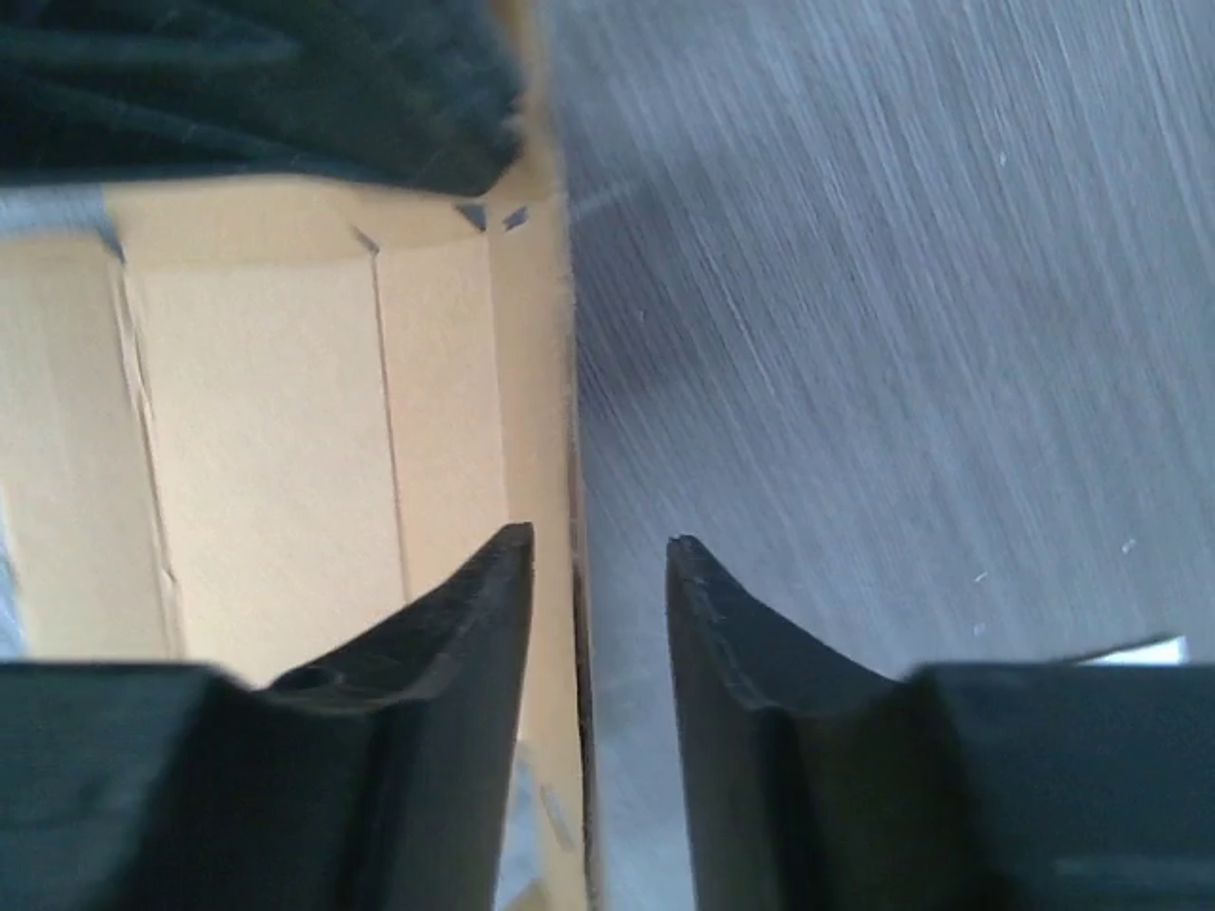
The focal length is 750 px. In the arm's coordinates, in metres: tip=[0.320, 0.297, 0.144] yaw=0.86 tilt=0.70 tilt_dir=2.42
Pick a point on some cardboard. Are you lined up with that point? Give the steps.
Cardboard: pixel (285, 390)
Going straight down, the gripper lands at: (597, 443)
Gap right in the image ≈ -0.113 m
Gap up in the image ≈ 0.019 m
Image right, in the arm's axes = (cos(yaw), sin(yaw)) = (cos(0.86), sin(0.86)) = (0.652, 0.758)
Image up, in the arm's axes = (-sin(yaw), cos(yaw)) = (-0.758, 0.652)
Move = gap right × image right + gap up × image up = -0.113 × (0.652, 0.758) + 0.019 × (-0.758, 0.652) = (-0.088, -0.073) m
Target = tip + move = (0.320, 0.297) + (-0.088, -0.073) = (0.232, 0.224) m
Distance to move = √((-0.088)² + (-0.073)²) = 0.114 m
Lined up (within 0.02 m)? 0.114 ≥ 0.02, so no
